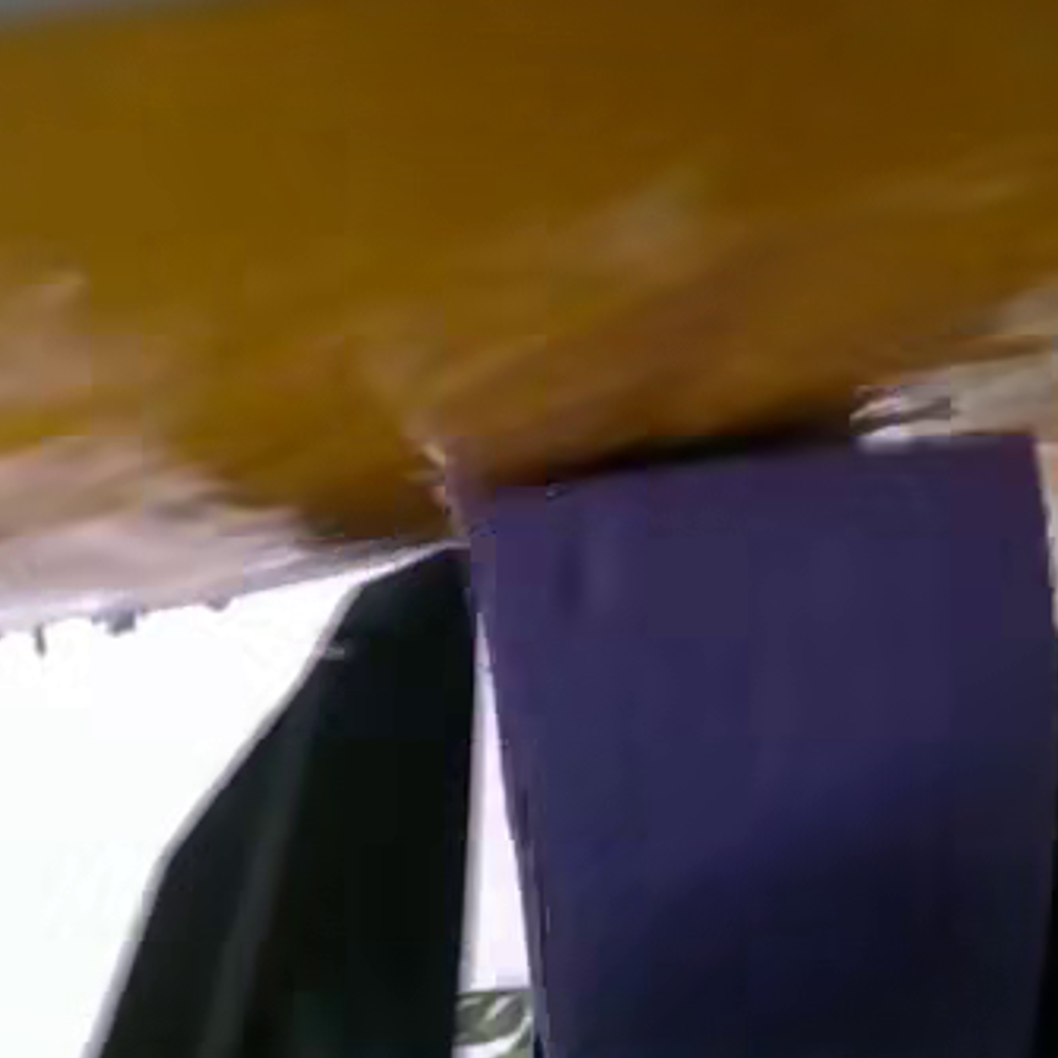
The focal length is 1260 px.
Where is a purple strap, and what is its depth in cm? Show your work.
Position in the image: (775, 667)
Edges: (525, 878), (1054, 812)
Size in the image = sqrt((1054 - 525)^2 + (878 - 812)^2) = 533 px
Real size: about 2.7 cm
Depth = focal length * real size / size in the image = 1260 * 2.7 / 533 = 6.4 cm
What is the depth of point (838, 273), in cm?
5.8
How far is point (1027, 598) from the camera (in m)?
0.063
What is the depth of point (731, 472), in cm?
6.2
